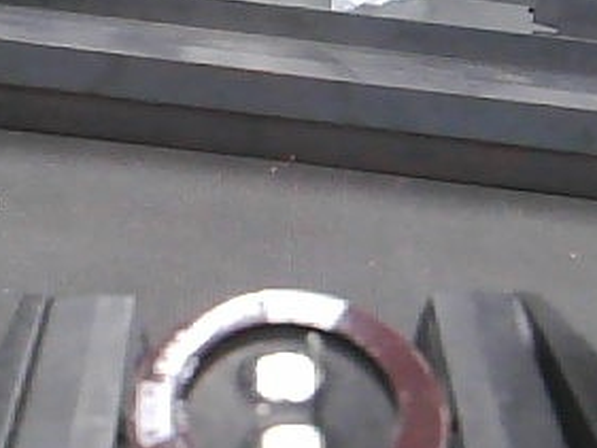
the depth at the spot at pixel (285, 417)? A rough figure will do.
Answer:
around 90 mm
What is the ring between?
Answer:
The two dark gripper jaws
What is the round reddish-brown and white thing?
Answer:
A ring
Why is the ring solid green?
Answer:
It isn't green; it is reddish-brown with a whitish part.
Report the depth value at the raised dark rail at pixel (241, 88). A rough figure will do.
Answer:
around 787 mm
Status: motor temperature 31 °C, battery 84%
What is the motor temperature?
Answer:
31 °C
